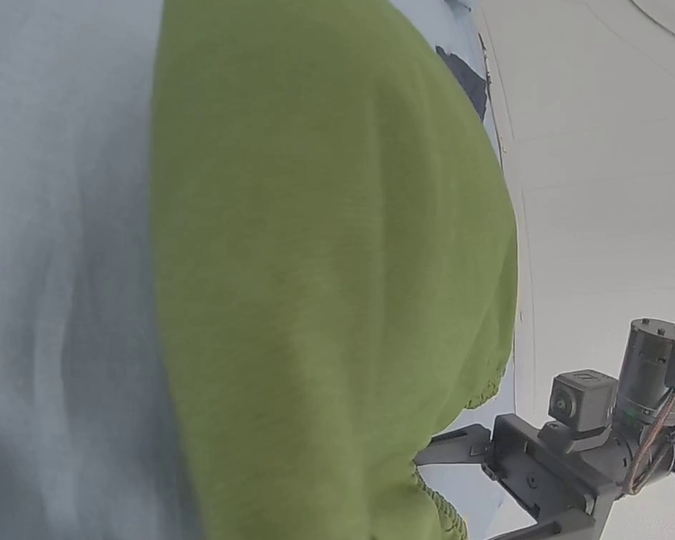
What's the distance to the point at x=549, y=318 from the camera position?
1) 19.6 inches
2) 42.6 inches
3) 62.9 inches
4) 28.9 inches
4) 28.9 inches
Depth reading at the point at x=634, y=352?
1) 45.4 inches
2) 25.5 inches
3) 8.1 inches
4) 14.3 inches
3) 8.1 inches
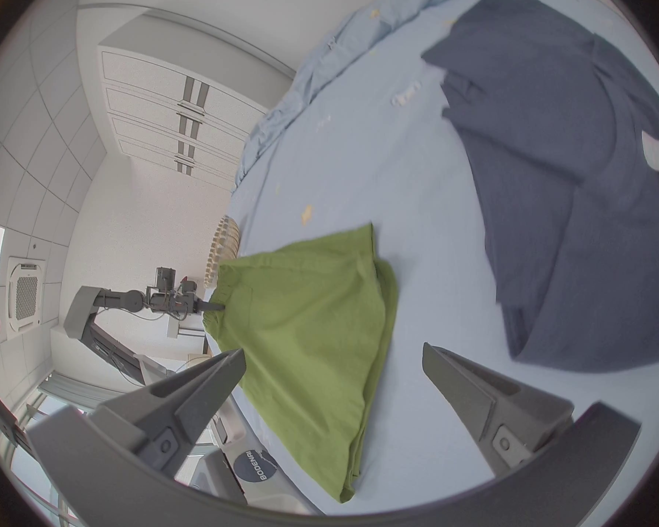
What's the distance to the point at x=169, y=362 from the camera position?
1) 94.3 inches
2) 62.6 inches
1) 94.3 inches
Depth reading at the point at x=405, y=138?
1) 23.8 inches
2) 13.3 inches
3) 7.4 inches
3) 7.4 inches
